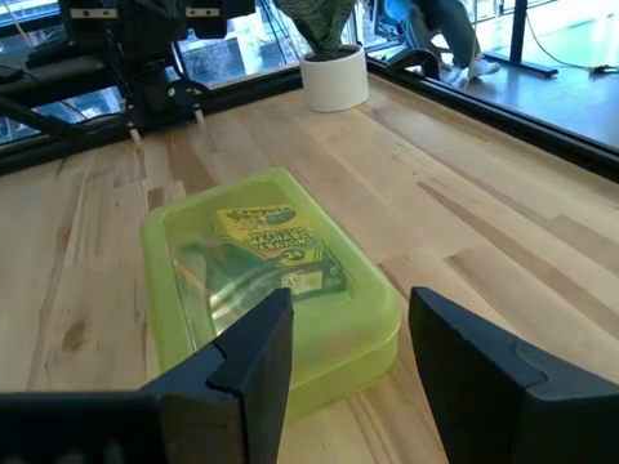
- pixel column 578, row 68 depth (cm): 287.5
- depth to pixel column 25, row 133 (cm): 75.0
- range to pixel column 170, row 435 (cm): 3.7
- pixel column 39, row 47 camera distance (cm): 106.9
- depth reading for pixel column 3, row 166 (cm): 65.1
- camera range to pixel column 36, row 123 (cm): 64.0
